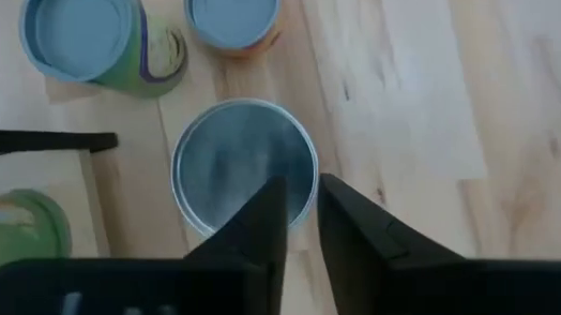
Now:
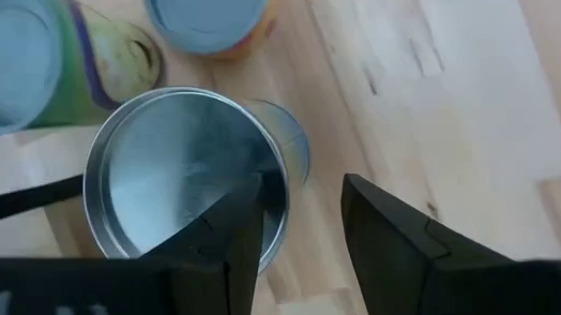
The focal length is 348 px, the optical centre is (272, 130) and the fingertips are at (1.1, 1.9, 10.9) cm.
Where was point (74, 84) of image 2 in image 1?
[131, 58]
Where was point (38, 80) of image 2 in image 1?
[103, 49]
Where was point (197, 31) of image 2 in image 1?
[219, 32]
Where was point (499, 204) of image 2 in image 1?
[430, 196]
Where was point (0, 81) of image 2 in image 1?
[72, 44]
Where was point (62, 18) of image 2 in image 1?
[134, 8]
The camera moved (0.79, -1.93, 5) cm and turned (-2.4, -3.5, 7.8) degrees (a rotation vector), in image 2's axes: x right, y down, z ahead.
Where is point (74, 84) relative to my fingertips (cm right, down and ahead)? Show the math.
Match in image 1: (131, 58)
Lens distortion: small
With the camera's turn undone = (131, 58) rotated by (2.4, 3.5, -7.8) degrees = (145, 63)
Disparity in x = 145 - 74 = 71 px
Pixels from centre = 145 - 272 = -127 px
Depth = (focal length × move right - pixels from centre × move ahead) / disparity = (348 × 0.79 - (-127) × 5) / 71 = (274.92 - (-635)) / 71 = 909.92 / 71 = 12.8 cm
Right of the camera = (x - centre x) × depth / focal length = (74 - 272) × 12.8 / 348 = -7.3 cm
Down from the camera = (y - centre y) × depth / focal length = (84 - 130) × 12.8 / 348 = -1.7 cm
Offset = (right, down, depth) - fingertips = (-7.3, -1.7, 12.8) - (1.1, 1.9, 10.9) = (-8.4, -3.6, 1.9) cm
Between the fingers? no
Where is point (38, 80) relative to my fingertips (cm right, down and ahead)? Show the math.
Match in image 1: (103, 49)
Lens distortion: small
With the camera's turn undone = (103, 49) rotated by (2.4, 3.5, -7.8) degrees = (117, 58)
Disparity in x = 117 - 38 = 79 px
Pixels from centre = 117 - 272 = -155 px
Depth = (focal length × move right - pixels from centre × move ahead) / disparity = (348 × 0.79 - (-155) × 5) / 79 = (274.92 - (-775)) / 79 = 1049.92 / 79 = 13.3 cm
Right of the camera ≈ -9.1 cm
Down from the camera ≈ -1.9 cm
Offset = (right, down, depth) - fingertips = (-9.1, -1.9, 13.3) - (1.1, 1.9, 10.9) = (-10.2, -3.8, 2.4) cm
Between the fingers? no
